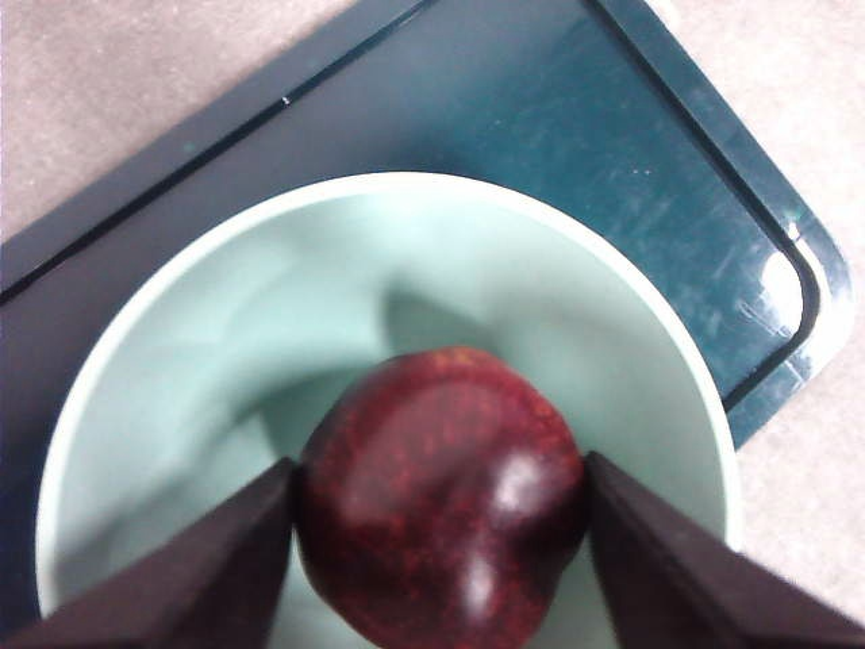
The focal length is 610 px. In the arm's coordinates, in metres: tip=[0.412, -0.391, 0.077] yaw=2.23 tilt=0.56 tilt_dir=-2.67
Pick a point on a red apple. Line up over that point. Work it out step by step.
Red apple: at (442, 486)
Where the gripper would land: (447, 472)
Gap right in the picture: about -0.003 m
Gap up in the picture: about -0.001 m
Picture right, in the arm's axes = (cos(yaw), sin(yaw)) = (cos(2.23), sin(2.23)) = (-0.612, 0.790)
Picture up, in the arm's axes = (-sin(yaw), cos(yaw)) = (-0.790, -0.612)
Move = gap right * picture right + gap up * picture up = -0.003 * (-0.612, 0.790) + (-0.001) * (-0.790, -0.612) = (0.003, -0.002) m
Target = tip + move = (0.412, -0.391) + (0.003, -0.002) = (0.415, -0.393) m
Distance to move = sqrt(0.003^2 + (-0.002)^2) = 0.004 m
Lined up before the move (within 0.02 m)? 0.004 < 0.02, so yes
